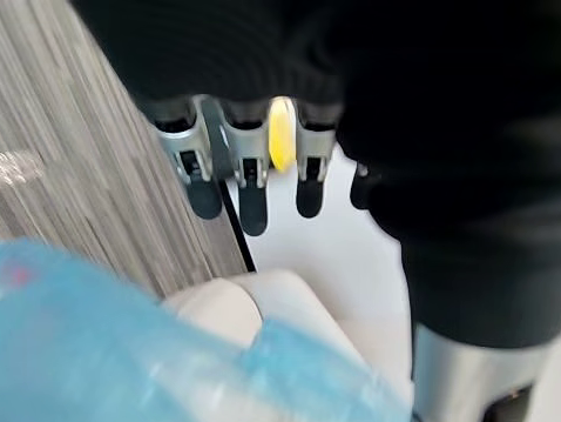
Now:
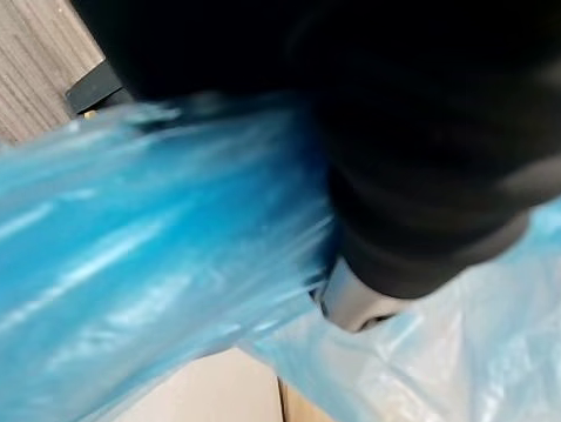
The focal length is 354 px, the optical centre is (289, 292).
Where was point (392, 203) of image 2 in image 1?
on the gripper
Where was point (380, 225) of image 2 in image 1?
on the gripper
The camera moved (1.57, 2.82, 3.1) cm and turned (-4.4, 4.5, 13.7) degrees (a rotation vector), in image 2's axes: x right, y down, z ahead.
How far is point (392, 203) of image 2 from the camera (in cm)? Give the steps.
In image 1: it moves with the camera, so can't triangulate
Depth ≈ 6.0 cm
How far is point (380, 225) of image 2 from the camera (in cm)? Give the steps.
In image 1: it moves with the camera, so can't triangulate
Depth ≈ 6.4 cm
